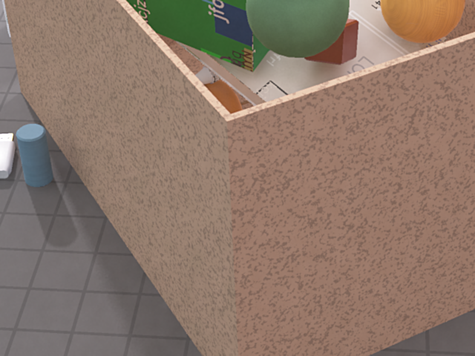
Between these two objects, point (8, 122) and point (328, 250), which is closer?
point (328, 250)

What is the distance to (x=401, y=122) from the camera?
623mm

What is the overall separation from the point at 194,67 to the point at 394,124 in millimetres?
397

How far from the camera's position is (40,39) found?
0.85 m

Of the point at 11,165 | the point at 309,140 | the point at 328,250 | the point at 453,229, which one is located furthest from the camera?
the point at 11,165

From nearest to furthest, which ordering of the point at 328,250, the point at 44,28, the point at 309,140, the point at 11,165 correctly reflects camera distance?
the point at 309,140, the point at 328,250, the point at 44,28, the point at 11,165

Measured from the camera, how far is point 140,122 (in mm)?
692

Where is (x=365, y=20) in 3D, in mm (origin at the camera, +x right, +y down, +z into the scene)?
(94, -116, 840)

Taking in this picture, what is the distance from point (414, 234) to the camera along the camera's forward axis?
2.243ft

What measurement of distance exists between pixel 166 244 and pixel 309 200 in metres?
0.14

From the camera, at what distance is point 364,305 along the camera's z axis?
0.70 meters

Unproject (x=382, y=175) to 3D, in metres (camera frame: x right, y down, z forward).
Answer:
(0.081, -0.001, 0.640)

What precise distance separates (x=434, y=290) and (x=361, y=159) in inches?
5.63

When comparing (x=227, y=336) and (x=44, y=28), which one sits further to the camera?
(x=44, y=28)

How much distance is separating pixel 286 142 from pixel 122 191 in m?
0.22

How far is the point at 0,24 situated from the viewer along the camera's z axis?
106.5 centimetres

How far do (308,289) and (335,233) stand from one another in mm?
40

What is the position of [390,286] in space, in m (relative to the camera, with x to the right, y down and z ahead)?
(0.094, 0.067, 0.701)

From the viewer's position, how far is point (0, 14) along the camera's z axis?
1080 mm

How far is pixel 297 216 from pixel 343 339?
12.0 cm

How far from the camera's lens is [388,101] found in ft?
2.00

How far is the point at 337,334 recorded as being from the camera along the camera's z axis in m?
0.70
